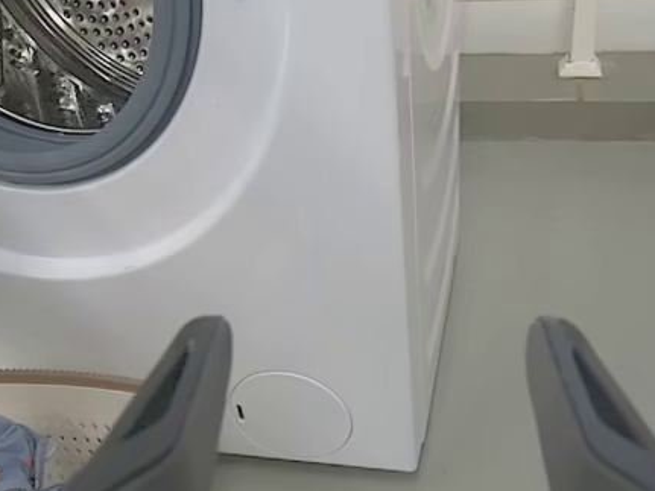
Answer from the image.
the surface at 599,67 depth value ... 121 centimeters.
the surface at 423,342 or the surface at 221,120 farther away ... The surface at 423,342.
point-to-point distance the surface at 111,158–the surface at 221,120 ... 10 centimeters.
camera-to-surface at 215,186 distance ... 54 centimeters.
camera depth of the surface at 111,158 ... 56 centimeters.
